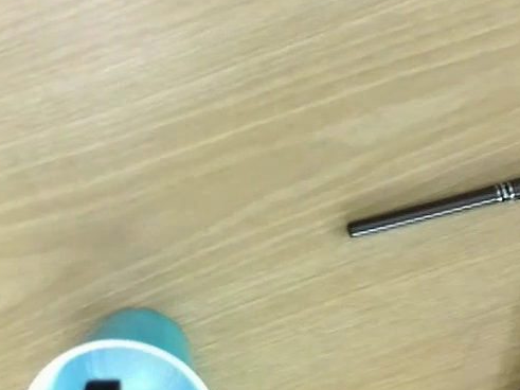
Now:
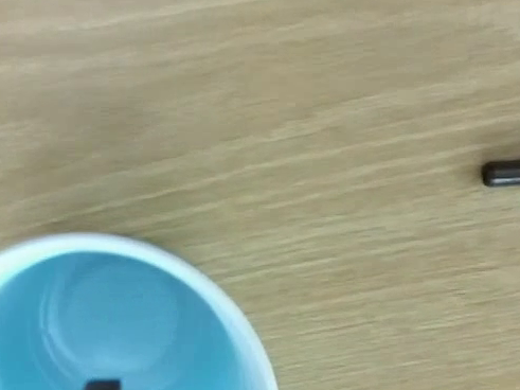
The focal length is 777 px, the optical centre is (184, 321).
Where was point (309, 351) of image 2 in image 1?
[261, 357]
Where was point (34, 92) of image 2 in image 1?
[58, 232]
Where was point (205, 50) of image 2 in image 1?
[158, 187]
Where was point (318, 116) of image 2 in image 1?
[236, 213]
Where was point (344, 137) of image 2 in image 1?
[255, 222]
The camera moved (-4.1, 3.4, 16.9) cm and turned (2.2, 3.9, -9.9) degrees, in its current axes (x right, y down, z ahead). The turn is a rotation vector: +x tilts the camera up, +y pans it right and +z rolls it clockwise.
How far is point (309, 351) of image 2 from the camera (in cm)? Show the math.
Match in image 1: (261, 357)
Lens distortion: small
With the camera's turn undone = (261, 357) rotated by (-2.2, -3.9, 9.9) degrees = (198, 395)
Shift in x = 198 − 309 = -111 px
Pixels from centre = 198 − 184 = 14 px
Depth = (focal length × move right − pixels from centre × move ahead) ÷ shift = (777 × (-4.1) − 14 × 16.9) ÷ (-111) = (-3185.7 − 236.6) ÷ (-111) = -3422.3 ÷ (-111) = 30.8 cm
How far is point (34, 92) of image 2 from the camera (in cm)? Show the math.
Match in image 1: (58, 232)
Lens distortion: small
With the camera's turn undone = (58, 232) rotated by (-2.2, -3.9, 9.9) degrees = (19, 236)
Shift in y = 236 − 92 = 144 px
Pixels from centre = 236 − 321 = -85 px
Depth = (focal length × move down − pixels from centre × move ahead) ÷ shift = (777 × 3.4 − (-85) × 16.9) ÷ 144 = (2641.8 − (-1436.5)) ÷ 144 = 4078.3 ÷ 144 = 28.3 cm
